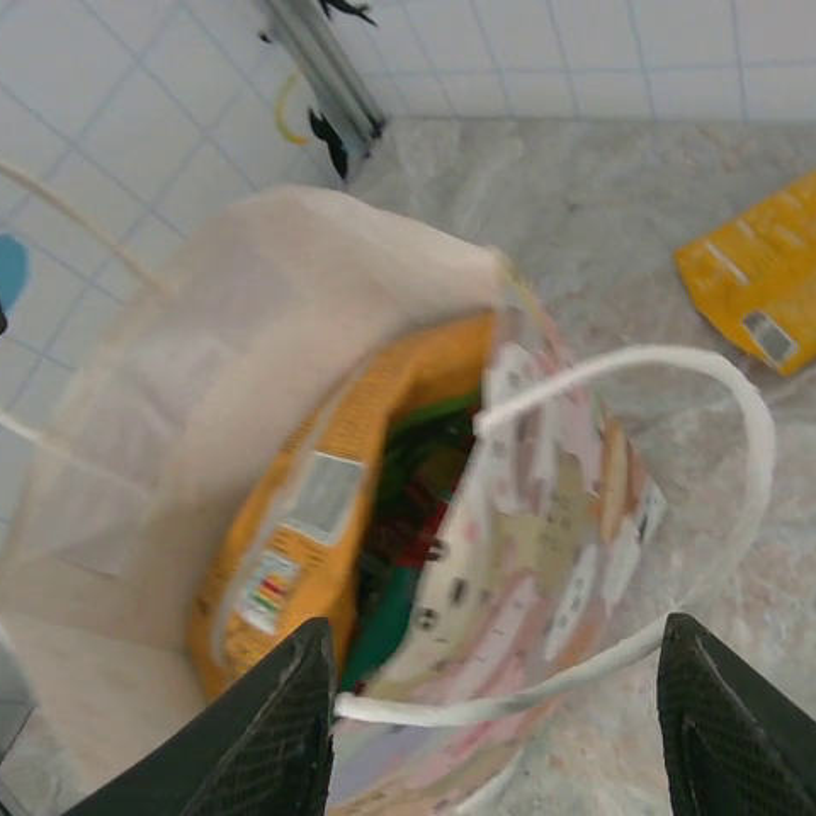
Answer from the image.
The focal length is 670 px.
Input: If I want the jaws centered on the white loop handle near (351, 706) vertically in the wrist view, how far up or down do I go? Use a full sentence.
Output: To bring the jaws onto the white loop handle near (351, 706) vertically in the wrist view, the gripper should travel 0.06 metres down.
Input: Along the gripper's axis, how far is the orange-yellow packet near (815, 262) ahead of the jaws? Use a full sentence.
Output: Measured along the approach axis, the fingertips are short of the orange-yellow packet near (815, 262) by 0.36 metres.
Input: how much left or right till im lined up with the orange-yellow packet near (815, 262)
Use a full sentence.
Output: Measured left/right from the fingertips, the orange-yellow packet near (815, 262) sits 0.21 metres right.
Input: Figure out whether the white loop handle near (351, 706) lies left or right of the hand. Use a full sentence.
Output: Aligning the TCP with the white loop handle near (351, 706) requires a shift to the left.
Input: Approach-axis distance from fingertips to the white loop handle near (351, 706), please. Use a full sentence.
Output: Looking down the gripper's axis, the fingertips are behind the white loop handle near (351, 706) by 0.04 metres.
